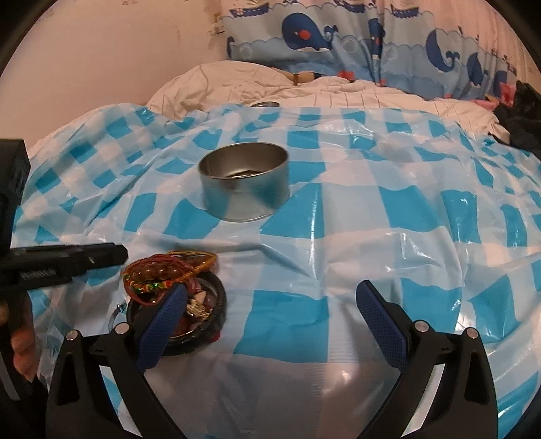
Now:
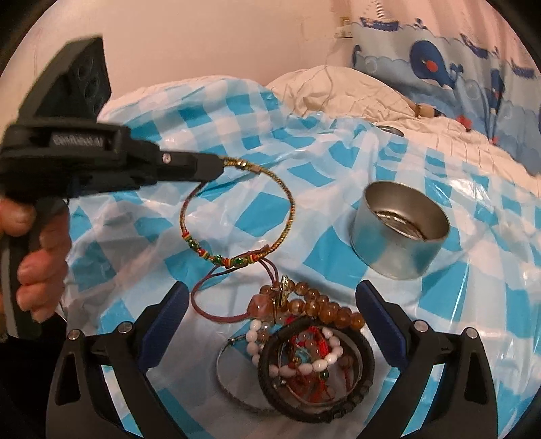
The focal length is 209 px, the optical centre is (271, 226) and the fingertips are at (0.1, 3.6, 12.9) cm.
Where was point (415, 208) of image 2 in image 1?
[262, 158]
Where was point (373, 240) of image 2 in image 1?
[217, 196]
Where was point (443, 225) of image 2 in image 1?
[281, 160]
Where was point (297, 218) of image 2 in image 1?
[159, 203]
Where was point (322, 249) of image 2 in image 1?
[176, 218]
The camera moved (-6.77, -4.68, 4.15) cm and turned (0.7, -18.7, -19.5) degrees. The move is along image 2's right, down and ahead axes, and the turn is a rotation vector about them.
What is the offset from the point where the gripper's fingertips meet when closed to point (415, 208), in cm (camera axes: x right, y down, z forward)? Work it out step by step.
Match in image 1: (262, 158)
Lens distortion: too large to triangulate
Depth ~ 19.5 cm
Right of the camera ~ 16.3 cm
Down from the camera ~ -2.1 cm
From the fingertips = (right, down, depth) - fingertips = (16.3, -2.1, 19.5) - (0.1, 3.6, 12.9) = (16.2, -5.7, 6.6) cm
Between the fingers? no
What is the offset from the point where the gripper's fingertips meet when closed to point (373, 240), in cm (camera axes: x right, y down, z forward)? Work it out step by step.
Match in image 1: (217, 196)
Lens distortion: too large to triangulate
Depth ~ 16.6 cm
Right of the camera ~ 8.9 cm
Down from the camera ~ 1.2 cm
From the fingertips = (right, down, depth) - fingertips = (8.9, 1.2, 16.6) - (0.1, 3.6, 12.9) = (8.8, -2.4, 3.7) cm
Between the fingers? no
